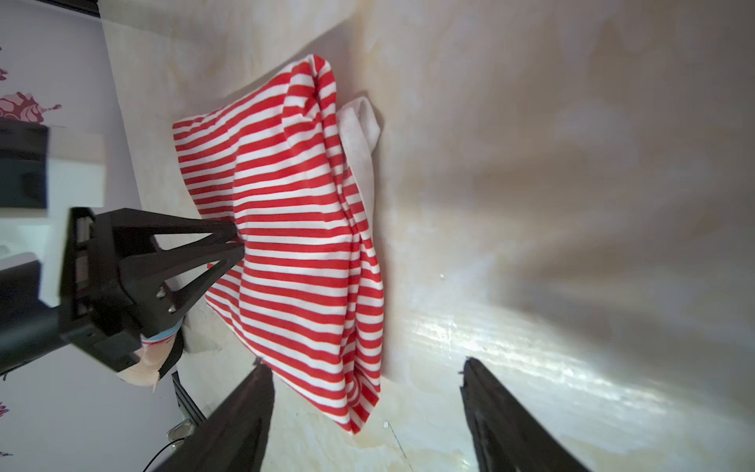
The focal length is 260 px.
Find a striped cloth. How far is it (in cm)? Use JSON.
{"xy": [266, 172], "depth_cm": 17.4}
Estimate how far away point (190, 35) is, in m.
0.262
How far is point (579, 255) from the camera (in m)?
0.094
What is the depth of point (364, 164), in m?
0.135
